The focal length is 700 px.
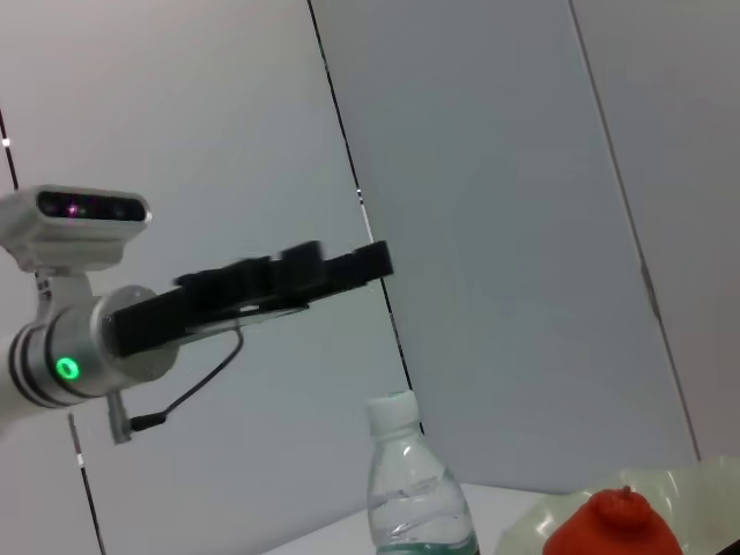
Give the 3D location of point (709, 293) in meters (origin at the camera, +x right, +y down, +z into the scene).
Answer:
(0.263, 0.011, 0.560)

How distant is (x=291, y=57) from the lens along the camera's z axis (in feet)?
3.115

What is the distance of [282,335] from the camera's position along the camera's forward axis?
879 millimetres

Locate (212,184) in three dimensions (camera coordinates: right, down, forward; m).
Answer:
(-0.205, -0.117, 0.867)

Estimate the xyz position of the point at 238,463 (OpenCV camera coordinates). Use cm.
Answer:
(-16.4, 21.7, 82.9)

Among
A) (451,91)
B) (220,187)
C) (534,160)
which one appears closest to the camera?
(534,160)

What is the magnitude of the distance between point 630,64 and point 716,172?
11.7cm

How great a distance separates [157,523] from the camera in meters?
0.778

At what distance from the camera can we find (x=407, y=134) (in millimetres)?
851

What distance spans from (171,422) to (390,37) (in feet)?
1.705

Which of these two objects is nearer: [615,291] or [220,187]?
[615,291]

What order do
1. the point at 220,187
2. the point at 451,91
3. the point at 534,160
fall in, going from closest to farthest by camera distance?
the point at 534,160
the point at 451,91
the point at 220,187

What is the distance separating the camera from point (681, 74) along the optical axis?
545 mm

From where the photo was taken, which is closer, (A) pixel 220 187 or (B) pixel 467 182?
(B) pixel 467 182

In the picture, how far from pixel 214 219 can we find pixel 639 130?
1.650 feet

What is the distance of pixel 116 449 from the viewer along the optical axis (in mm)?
770

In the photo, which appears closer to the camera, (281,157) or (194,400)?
(194,400)

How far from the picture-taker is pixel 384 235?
36.97 inches

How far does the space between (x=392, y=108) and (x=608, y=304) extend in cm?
37.8

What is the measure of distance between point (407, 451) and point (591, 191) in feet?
1.111

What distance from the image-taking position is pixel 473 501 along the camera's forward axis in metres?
0.798

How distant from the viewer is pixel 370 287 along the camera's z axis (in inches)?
37.38

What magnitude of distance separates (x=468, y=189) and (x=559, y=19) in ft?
0.673
